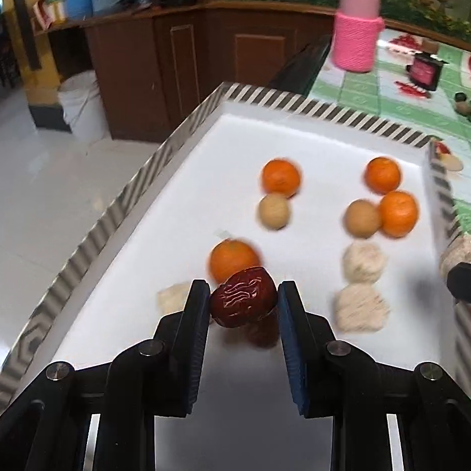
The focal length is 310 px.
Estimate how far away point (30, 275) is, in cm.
106.1
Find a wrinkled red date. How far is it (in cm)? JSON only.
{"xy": [244, 298], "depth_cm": 11.3}
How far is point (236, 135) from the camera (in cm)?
29.4
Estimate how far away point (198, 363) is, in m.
0.083
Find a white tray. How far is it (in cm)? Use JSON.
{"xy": [244, 464], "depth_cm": 11.5}
